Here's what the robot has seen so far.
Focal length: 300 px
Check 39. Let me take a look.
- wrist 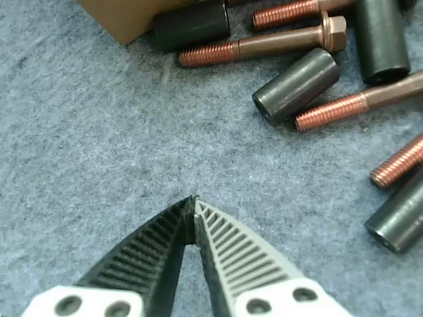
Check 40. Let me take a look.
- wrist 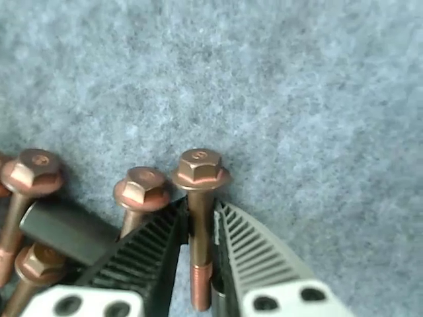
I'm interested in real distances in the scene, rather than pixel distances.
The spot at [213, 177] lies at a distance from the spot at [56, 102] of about 6 cm.
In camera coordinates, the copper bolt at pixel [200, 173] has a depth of 10 cm.
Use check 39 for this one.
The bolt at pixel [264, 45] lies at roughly 13 cm from the camera.
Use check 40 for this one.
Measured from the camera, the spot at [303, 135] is 11 cm away.
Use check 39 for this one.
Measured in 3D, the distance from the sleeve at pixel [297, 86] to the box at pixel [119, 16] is 9 cm.
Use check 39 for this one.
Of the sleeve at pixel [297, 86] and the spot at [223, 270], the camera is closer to the spot at [223, 270].
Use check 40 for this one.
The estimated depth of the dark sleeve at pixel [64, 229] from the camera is 11 cm.
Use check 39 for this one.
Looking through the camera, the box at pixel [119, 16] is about 14 cm away.
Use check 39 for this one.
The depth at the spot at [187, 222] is 12 cm.
